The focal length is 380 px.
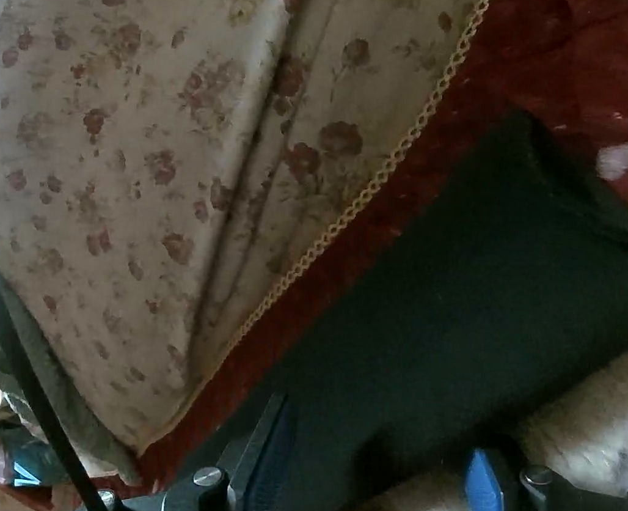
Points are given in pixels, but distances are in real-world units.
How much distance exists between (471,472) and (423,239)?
8.6cm

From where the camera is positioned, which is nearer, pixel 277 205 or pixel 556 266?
pixel 556 266

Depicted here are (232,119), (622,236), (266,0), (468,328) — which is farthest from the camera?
(232,119)

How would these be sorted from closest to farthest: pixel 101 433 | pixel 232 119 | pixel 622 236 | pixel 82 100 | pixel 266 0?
pixel 622 236, pixel 266 0, pixel 232 119, pixel 82 100, pixel 101 433

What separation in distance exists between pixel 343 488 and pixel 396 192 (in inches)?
5.99

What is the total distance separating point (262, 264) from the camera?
267mm

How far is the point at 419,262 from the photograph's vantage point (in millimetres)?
137

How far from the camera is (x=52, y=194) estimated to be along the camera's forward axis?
1.054 ft

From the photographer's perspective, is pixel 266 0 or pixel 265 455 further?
pixel 266 0

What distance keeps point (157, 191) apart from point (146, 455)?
17.34 inches

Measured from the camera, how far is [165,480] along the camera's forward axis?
407mm

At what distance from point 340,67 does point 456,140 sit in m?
0.073

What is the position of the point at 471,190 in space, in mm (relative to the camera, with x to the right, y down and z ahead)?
(56, -25, 126)

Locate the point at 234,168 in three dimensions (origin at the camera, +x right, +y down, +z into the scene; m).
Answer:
(-0.050, -0.055, 0.228)

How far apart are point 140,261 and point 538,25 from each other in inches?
12.50

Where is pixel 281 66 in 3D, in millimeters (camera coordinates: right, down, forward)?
(-21, -106, 192)

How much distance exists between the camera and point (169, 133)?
24.1 cm

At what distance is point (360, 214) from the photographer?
0.228 metres

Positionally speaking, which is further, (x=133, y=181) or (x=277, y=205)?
(x=133, y=181)

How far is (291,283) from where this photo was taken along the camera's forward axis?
268 millimetres

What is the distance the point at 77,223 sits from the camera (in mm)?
326

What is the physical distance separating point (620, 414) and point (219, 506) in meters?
0.102

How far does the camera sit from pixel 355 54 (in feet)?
0.593
